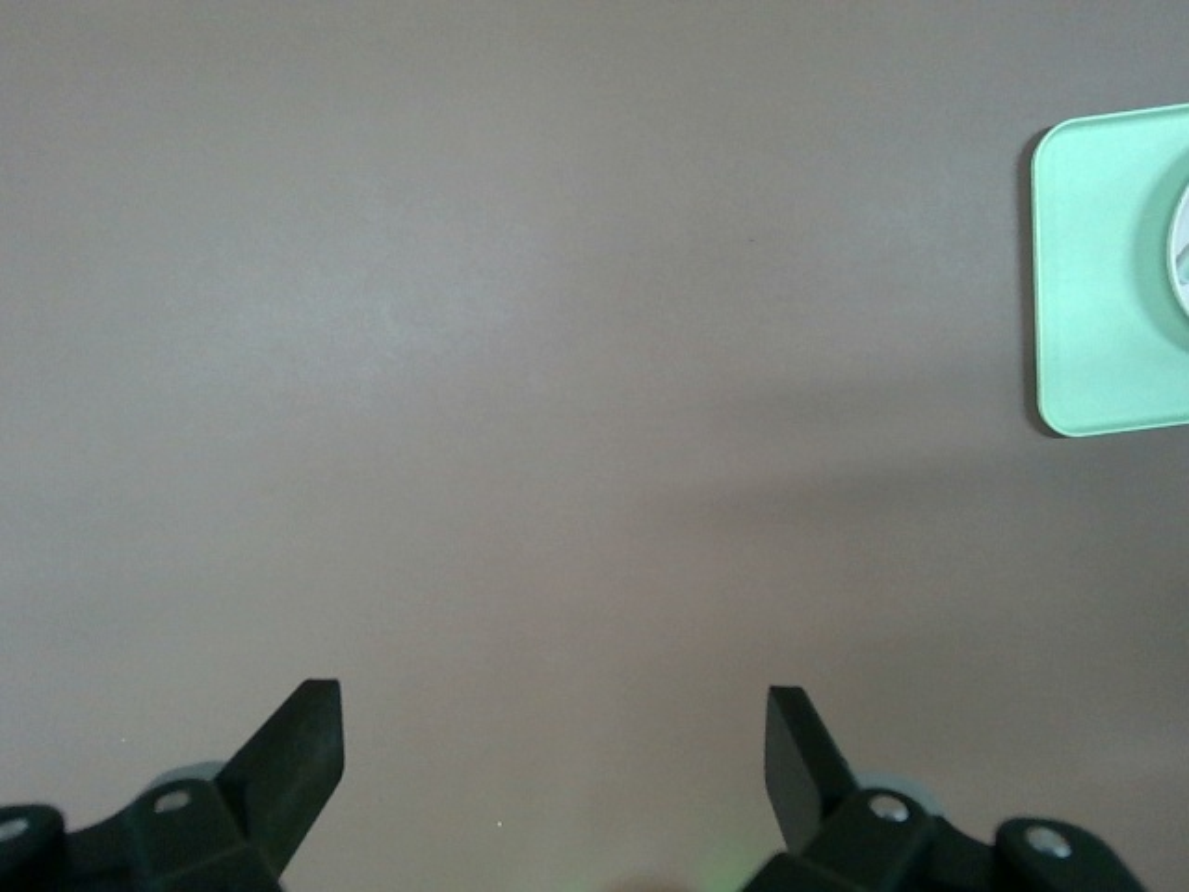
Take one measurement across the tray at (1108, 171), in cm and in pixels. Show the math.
Real size ≈ 26.6 cm
Opposite edges: (1110, 114), (1110, 432)
Apparent size = 432 - 114 = 318 px
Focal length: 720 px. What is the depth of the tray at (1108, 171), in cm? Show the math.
Depth = focal length * real size / apparent size = 720 * 26.6 / 318 = 60.2 cm
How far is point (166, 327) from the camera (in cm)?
62.9
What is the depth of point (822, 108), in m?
0.597
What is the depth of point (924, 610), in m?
0.659
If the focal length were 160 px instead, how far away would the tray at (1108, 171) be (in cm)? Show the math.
Depth = focal length * real size / apparent size = 160 * 26.6 / 318 = 13.4 cm
